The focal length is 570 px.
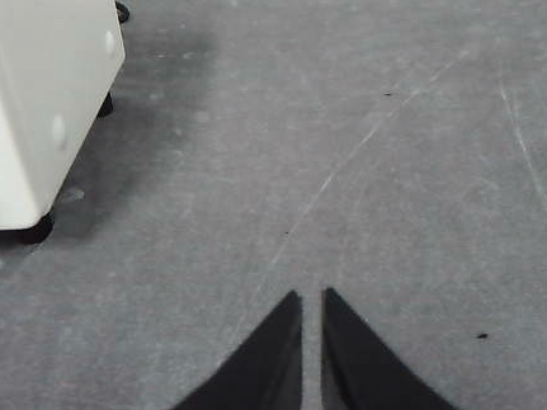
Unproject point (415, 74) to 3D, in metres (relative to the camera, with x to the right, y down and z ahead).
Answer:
(0.123, -0.113, 0.482)

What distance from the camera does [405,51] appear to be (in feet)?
1.711

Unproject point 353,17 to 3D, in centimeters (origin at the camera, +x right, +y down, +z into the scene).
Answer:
(8.6, -20.2, 60.1)

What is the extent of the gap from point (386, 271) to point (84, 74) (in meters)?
0.212

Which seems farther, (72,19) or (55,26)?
(72,19)

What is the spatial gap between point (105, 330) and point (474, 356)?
0.166 m

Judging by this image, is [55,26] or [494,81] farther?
[494,81]

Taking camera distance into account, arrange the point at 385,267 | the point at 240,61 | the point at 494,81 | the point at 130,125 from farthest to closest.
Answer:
the point at 240,61 → the point at 494,81 → the point at 130,125 → the point at 385,267

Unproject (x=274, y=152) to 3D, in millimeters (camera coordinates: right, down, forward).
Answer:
(1, -35, 388)

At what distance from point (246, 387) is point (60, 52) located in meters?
0.273

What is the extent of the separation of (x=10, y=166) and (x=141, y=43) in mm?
312

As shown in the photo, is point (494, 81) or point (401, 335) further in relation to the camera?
point (494, 81)

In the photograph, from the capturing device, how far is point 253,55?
52.3 cm

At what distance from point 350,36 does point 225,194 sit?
0.282 metres

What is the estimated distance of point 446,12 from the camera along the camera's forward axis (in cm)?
60.7

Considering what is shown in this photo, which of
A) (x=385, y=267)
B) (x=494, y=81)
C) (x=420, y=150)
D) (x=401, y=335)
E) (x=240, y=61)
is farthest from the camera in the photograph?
(x=240, y=61)

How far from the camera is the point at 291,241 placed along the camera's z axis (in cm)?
31.6

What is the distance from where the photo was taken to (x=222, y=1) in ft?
2.120

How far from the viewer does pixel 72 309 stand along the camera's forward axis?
283 mm

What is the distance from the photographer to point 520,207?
0.332m

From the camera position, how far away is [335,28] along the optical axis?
574 mm

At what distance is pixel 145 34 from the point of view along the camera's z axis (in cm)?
56.5

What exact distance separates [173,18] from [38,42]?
34.5cm
